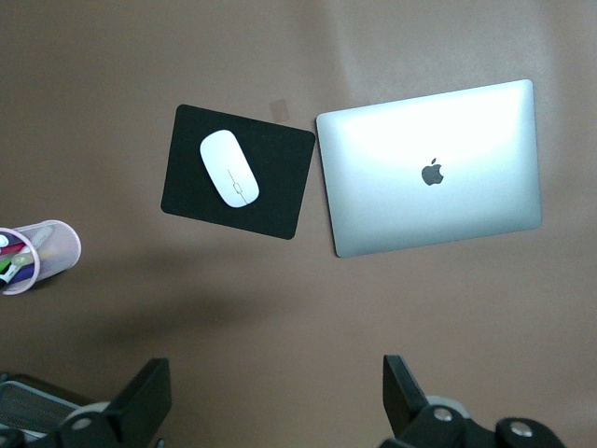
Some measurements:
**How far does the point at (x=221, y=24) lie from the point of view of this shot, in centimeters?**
49.9 cm

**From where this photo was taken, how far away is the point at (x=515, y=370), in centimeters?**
56.6 cm

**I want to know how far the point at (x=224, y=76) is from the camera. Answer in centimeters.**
51.0 cm

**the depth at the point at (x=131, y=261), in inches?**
22.1 in

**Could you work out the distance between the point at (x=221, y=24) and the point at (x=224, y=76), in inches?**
2.7 in

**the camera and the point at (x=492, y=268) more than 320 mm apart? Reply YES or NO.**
YES

